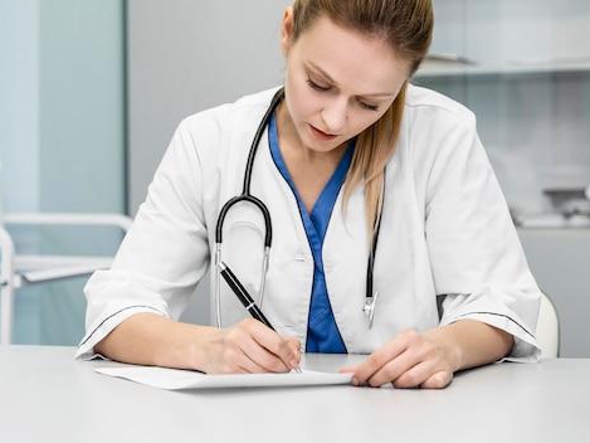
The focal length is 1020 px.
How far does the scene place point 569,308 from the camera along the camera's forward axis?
101 inches

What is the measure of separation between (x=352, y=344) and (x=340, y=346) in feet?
0.06

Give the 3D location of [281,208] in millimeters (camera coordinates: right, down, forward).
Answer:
(-19, -18, 1419)

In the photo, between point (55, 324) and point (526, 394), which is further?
point (55, 324)

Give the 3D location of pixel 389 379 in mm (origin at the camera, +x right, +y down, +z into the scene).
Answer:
(100, 168, 1077)

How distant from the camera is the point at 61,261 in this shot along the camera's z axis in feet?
7.62

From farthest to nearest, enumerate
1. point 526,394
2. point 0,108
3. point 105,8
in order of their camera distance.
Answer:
point 105,8, point 0,108, point 526,394

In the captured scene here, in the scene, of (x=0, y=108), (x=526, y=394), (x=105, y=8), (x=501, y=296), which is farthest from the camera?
(x=105, y=8)

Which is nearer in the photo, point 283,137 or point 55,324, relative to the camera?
point 283,137

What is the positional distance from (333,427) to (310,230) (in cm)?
54

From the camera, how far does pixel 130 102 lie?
2969 mm

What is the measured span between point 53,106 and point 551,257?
133cm

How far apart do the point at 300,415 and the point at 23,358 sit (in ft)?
1.56

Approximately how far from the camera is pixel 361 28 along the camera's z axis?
1.22 meters

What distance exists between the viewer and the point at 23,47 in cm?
249

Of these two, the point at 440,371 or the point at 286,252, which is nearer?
the point at 440,371

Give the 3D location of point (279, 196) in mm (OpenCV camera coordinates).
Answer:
(-21, -34, 1425)

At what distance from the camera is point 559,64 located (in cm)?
264

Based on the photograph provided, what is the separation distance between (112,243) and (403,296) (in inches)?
63.7

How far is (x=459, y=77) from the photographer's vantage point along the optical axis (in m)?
2.75

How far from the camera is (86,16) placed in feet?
9.11

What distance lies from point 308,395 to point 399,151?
19.8 inches

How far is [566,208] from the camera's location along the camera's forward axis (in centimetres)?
267
